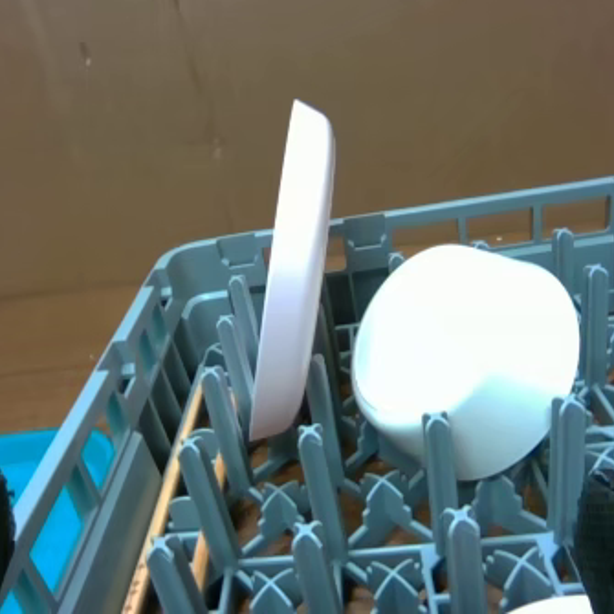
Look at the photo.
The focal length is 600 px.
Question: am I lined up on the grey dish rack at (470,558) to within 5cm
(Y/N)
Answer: N.

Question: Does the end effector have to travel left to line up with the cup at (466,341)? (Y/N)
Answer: N.

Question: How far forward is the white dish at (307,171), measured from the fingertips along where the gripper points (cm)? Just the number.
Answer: 18.6

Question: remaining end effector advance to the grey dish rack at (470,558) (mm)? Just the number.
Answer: 76

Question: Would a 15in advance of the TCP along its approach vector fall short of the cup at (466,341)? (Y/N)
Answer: N.

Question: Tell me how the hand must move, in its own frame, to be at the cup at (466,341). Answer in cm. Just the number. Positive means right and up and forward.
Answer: (7.7, -6.3, 15.9)

